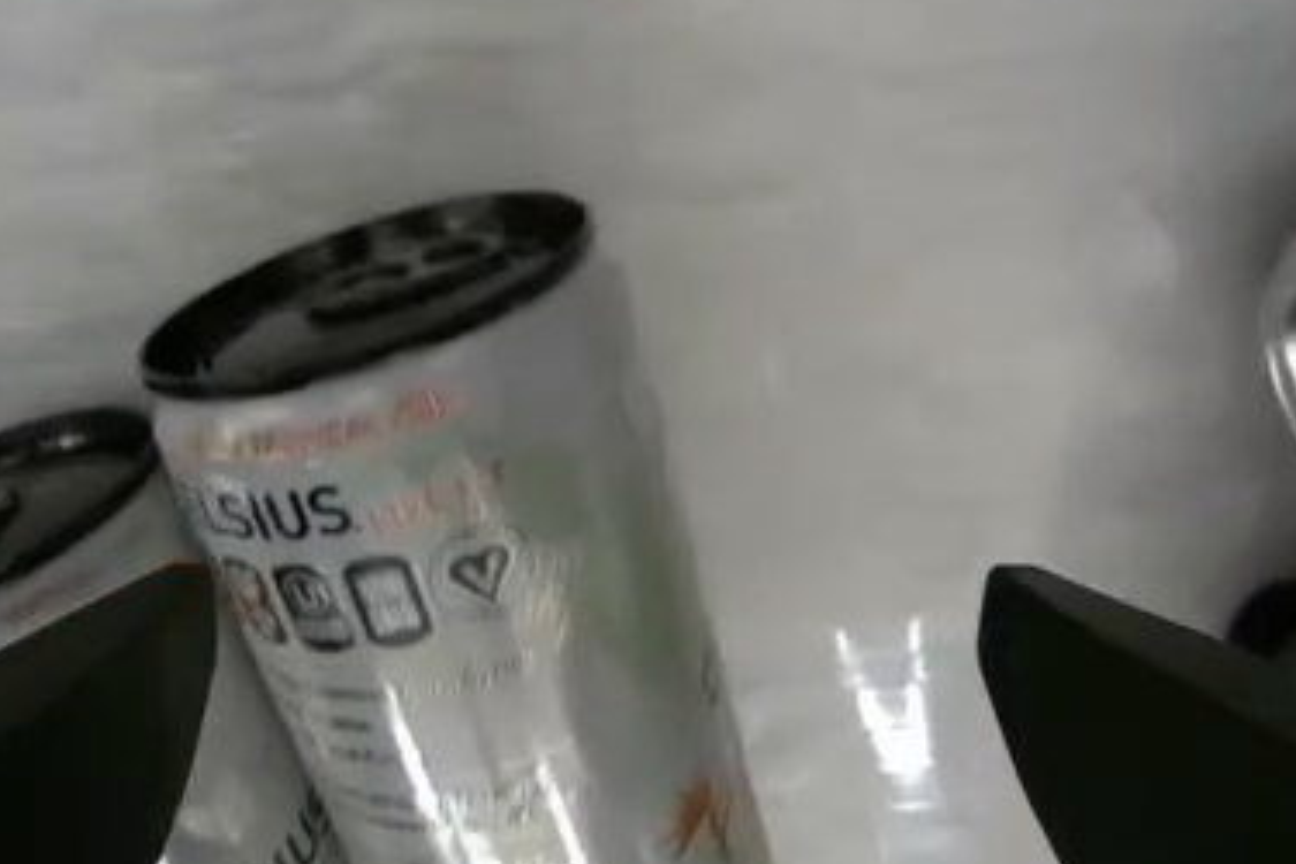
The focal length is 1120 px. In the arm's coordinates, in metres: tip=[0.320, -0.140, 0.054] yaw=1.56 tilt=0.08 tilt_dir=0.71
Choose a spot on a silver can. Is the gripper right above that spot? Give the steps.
Silver can: pixel (461, 644)
Where the gripper would land: (579, 565)
Gap right in the picture ≈ -0.013 m
Gap up in the picture ≈ -0.008 m
Picture right, in the arm's axes = (cos(yaw), sin(yaw)) = (cos(1.56), sin(1.56)) = (0.011, 1.000)
Picture up, in the arm's axes = (-sin(yaw), cos(yaw)) = (-1.000, 0.011)
Move = gap right · picture right + gap up · picture up = -0.013 · (0.011, 1.000) + (-0.008) · (-1.000, 0.011) = (0.008, -0.013) m
Target = tip + move = (0.320, -0.140) + (0.008, -0.013) = (0.328, -0.153) m
Length of the move = √(0.008² + (-0.013)²) = 0.015 m
Lined up (within 0.02 m)? 0.015 < 0.02, so yes
